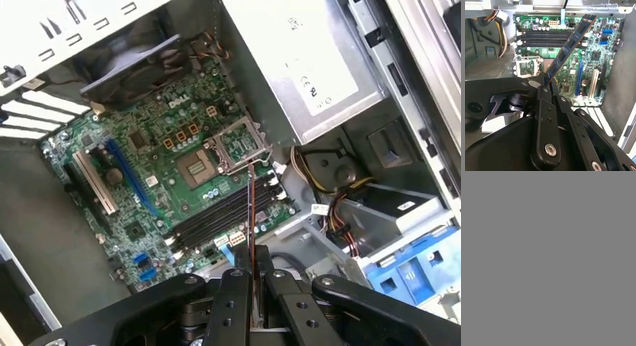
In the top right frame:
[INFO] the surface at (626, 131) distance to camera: 11 in
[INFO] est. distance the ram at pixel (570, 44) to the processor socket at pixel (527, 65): 9 in
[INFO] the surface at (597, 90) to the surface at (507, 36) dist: 11 in
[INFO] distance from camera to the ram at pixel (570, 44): 6 in
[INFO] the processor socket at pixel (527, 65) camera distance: 14 in
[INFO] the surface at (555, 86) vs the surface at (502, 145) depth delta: 3 in
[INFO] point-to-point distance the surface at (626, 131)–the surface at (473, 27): 16 in
